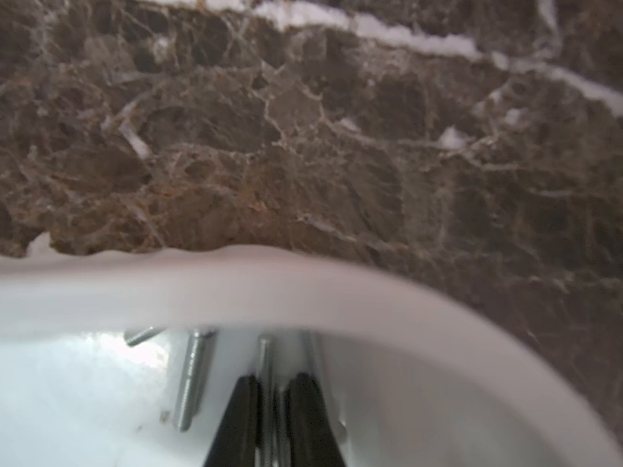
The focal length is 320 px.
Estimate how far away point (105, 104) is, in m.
0.091
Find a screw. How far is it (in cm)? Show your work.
Position in the image: (192, 371)
Endpoints: (179, 430), (203, 328)
Span in the image = √((203 − 179)² + (430 − 328)²) = 105 px
Physical span ≈ 3.1 cm
Depth = focal length × physical span ÷ span in the image = 320 × 3.1 ÷ 105 = 9.4 cm
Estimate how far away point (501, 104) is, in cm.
9.4
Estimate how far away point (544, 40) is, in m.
0.093
